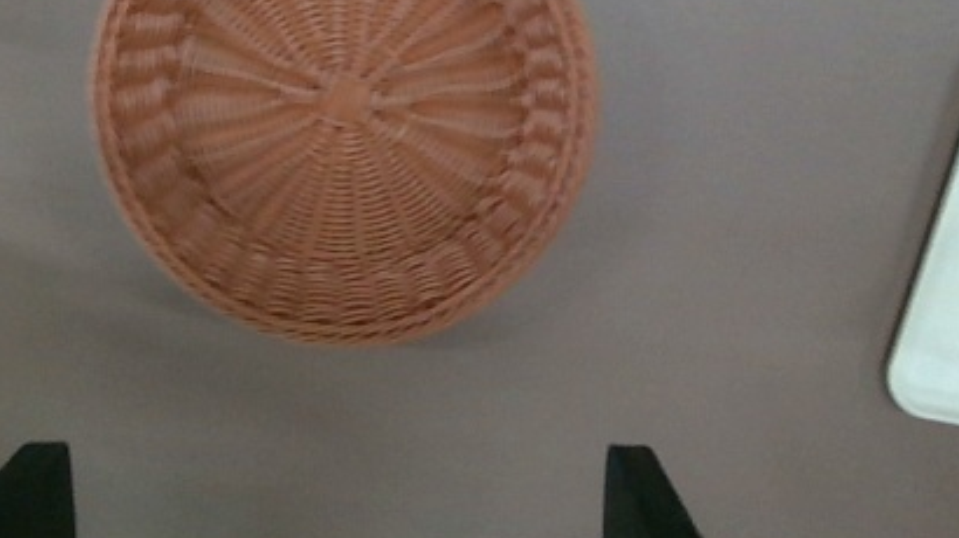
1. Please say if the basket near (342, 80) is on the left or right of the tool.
Left.
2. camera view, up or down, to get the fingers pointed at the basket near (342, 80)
Up.
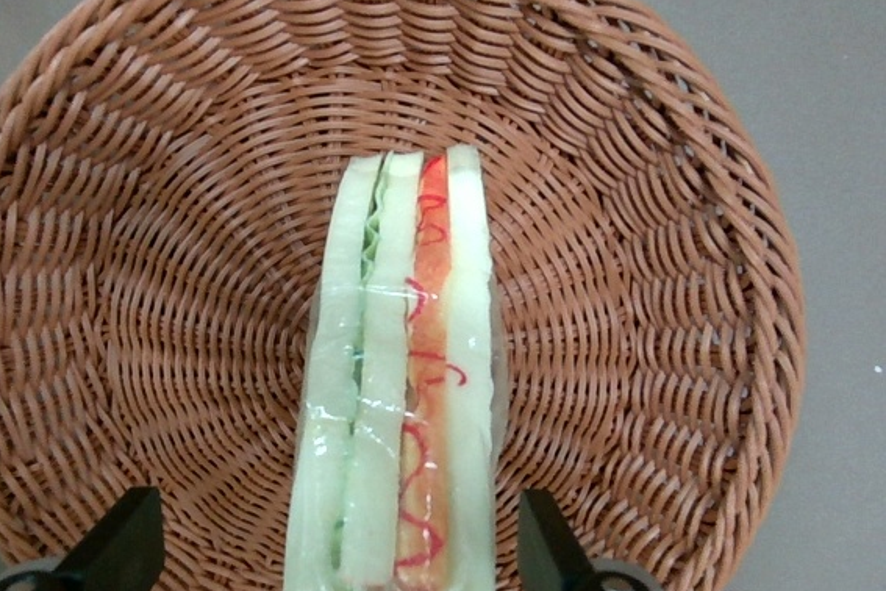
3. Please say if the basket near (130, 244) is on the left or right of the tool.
Left.
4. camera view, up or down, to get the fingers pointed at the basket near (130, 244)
Up.
